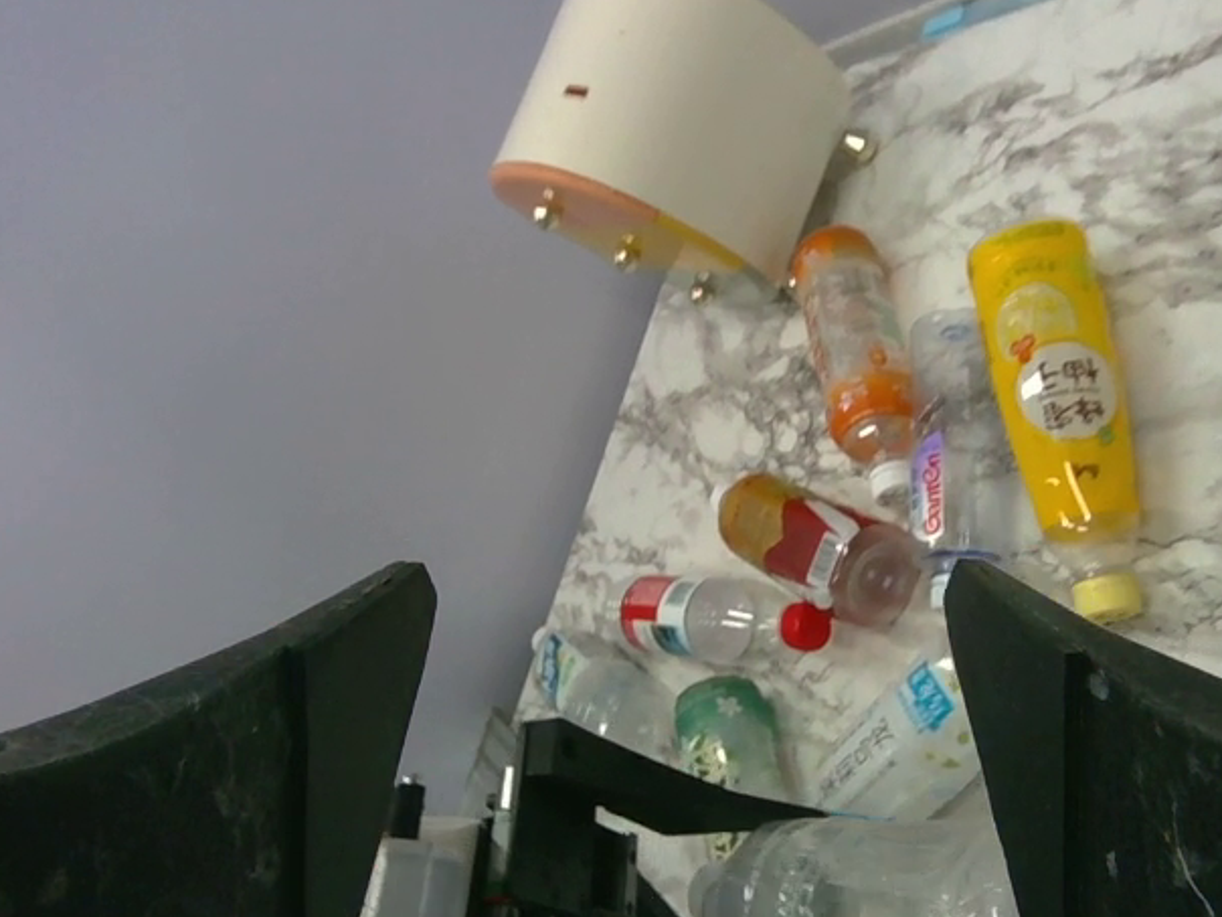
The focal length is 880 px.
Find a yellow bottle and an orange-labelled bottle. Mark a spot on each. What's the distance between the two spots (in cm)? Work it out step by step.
Yellow bottle: pixel (1030, 272), depth ≈ 46.8 cm
Orange-labelled bottle: pixel (846, 306), depth ≈ 59.7 cm
Offset in the image plane ≈ 8.1 cm
Depth offset = 59.7 - 46.8 = 12.9 cm
Total distance = √(offset in the image plane² + depth offset²) = √(8.1² + 12.9²) = 15.2 cm
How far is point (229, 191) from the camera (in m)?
0.751
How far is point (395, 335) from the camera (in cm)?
84.4
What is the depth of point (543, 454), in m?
0.942
